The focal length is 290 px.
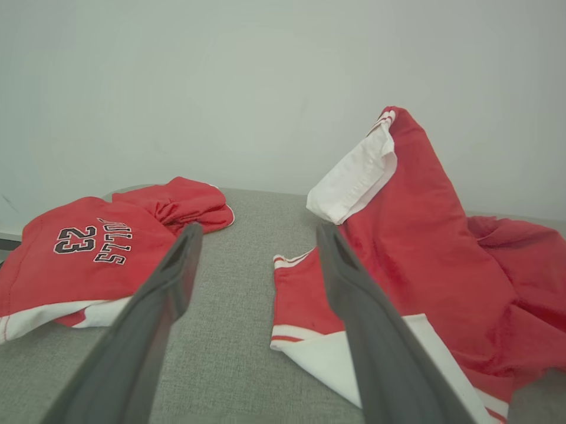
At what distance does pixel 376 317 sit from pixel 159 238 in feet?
0.846

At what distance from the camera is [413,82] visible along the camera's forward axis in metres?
0.565

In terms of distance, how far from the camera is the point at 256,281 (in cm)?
27.3

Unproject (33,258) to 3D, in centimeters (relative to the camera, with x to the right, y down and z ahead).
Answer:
(-21.2, 4.0, 21.5)

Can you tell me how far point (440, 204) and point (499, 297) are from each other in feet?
0.326

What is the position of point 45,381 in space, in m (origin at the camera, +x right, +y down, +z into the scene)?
(-0.167, 0.120, 0.172)

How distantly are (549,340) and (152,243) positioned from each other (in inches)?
13.37

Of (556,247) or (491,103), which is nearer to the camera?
(556,247)

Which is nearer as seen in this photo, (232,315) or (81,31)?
(232,315)

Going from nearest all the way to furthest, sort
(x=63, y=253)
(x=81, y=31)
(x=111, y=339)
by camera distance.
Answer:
(x=111, y=339) < (x=63, y=253) < (x=81, y=31)

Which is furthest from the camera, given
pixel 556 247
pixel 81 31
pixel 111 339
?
pixel 81 31

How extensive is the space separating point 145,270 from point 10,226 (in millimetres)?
798

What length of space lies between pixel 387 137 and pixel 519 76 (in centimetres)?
45.0

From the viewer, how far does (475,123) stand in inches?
23.32

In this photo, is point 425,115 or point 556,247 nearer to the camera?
point 556,247

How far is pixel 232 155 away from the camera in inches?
24.64

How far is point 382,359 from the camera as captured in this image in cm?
6.1

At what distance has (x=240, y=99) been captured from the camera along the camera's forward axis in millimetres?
580

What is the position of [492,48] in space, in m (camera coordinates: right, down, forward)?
(0.379, -0.297, 0.541)

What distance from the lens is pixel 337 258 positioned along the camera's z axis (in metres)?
0.088

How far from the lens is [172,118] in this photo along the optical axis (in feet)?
1.956

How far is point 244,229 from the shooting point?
0.354 metres

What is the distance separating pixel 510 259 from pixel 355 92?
1.352 ft
